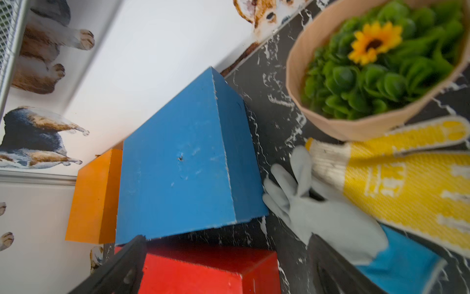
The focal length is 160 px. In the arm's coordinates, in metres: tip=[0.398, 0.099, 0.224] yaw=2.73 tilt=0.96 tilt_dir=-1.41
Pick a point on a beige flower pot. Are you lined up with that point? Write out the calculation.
Beige flower pot: pixel (356, 127)
Going straight down, the gripper lands at: (306, 219)
Error right in the image ≈ 0.072 m
Error up in the image ≈ 0.084 m
Image right, in the arm's axes = (cos(yaw), sin(yaw)) = (cos(2.73), sin(2.73)) = (-0.916, 0.400)
Image up, in the arm's axes = (-sin(yaw), cos(yaw)) = (-0.400, -0.916)
Move = error right × image right + error up × image up = 0.072 × (-0.916, 0.400) + 0.084 × (-0.400, -0.916) = (-0.100, -0.048) m
Goal = tip + move = (0.398, 0.099) + (-0.100, -0.048) = (0.298, 0.051) m
Distance to move = √((-0.100)² + (-0.048)²) = 0.111 m
Lined up (within 0.02 m)? 0.111 ≥ 0.02, so no
